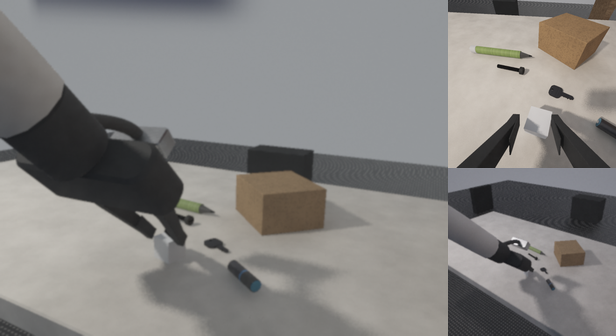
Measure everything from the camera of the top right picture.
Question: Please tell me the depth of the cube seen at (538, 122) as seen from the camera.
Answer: Estimated at 10.5 cm.

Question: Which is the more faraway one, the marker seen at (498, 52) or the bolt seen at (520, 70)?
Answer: The marker is the more distant one.

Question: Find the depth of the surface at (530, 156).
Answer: 10.9 cm, roughly.

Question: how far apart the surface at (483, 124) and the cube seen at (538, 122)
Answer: They're about 8.1 cm apart.

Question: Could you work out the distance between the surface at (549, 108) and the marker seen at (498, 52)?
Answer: They're about 16.6 cm apart.

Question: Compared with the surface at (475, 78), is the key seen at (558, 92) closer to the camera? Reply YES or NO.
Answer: YES.

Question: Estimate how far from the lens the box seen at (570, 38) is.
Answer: Its depth is about 16.2 cm.

